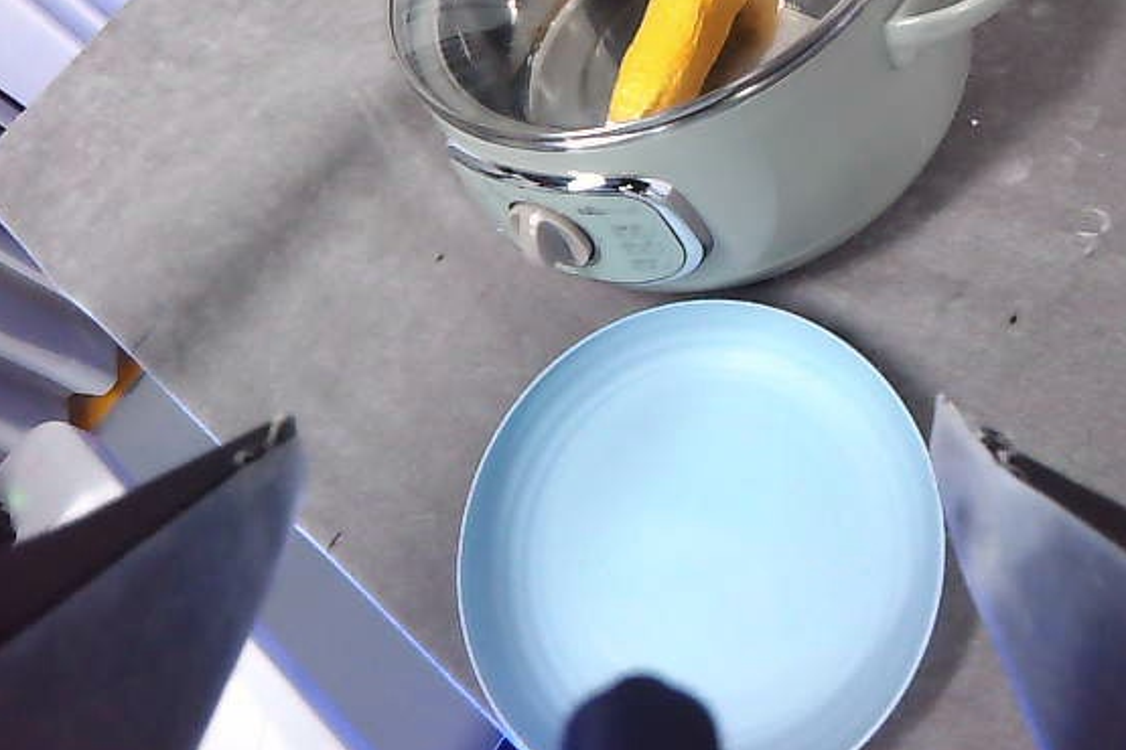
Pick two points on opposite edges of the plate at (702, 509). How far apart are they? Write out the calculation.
Real size ≈ 16.2 cm
Edges: (700, 301), (700, 700)
Size in pixels = 700 − 301 = 399 px
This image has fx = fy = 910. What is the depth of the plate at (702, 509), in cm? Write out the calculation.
Distance from the camera = focal length × real size / size in pixels = 910 × 16.2 / 399 = 36.9 cm
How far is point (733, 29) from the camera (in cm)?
44.8
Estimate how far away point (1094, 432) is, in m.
0.347
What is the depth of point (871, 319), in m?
0.402
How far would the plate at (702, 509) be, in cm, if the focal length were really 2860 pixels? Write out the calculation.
Distance from the camera = focal length × real size / size in pixels = 2860 × 16.2 / 399 = 116.1 cm
